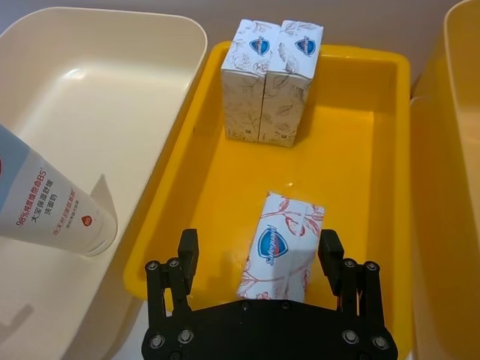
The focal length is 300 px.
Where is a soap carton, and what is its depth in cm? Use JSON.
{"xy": [290, 71], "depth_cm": 21.7}
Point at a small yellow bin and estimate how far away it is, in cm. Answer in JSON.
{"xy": [346, 165], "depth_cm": 29.1}
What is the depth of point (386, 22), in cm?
26.1
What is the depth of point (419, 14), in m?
0.247
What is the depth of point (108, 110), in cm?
36.4
